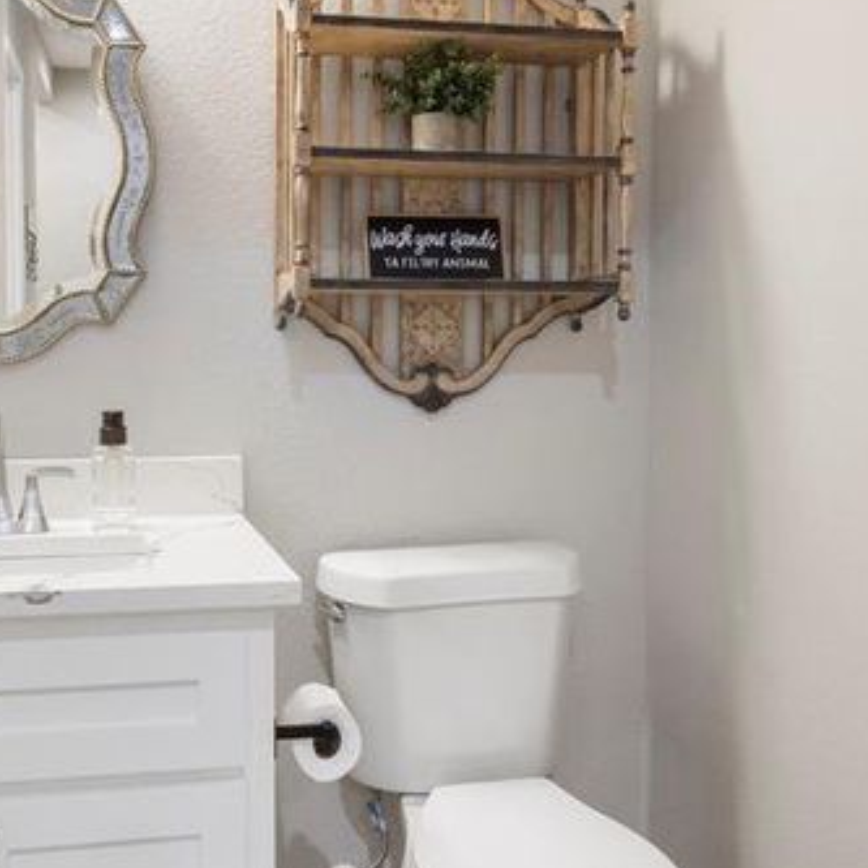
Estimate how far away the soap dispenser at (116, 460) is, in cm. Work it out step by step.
Edge pixels: (113, 408), (113, 527)
Actual size: about 19.9 cm
Apparent size = 527 - 408 = 119 px
Focal length: about 1170 px
Depth = focal length * actual size / apparent size = 1170 * 19.9 / 119 = 195.7 cm
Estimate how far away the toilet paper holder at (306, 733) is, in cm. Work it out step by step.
Edge pixels: (273, 738), (341, 738)
Actual size: about 9.6 cm
Apparent size = 341 - 273 = 68 px
Depth = focal length * actual size / apparent size = 1170 * 9.6 / 68 = 165.2 cm
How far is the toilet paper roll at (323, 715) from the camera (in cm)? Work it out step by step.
Edge pixels: (320, 682), (320, 783)
Actual size: about 14.3 cm
Apparent size = 783 - 682 = 101 px
Depth = focal length * actual size / apparent size = 1170 * 14.3 / 101 = 165.7 cm
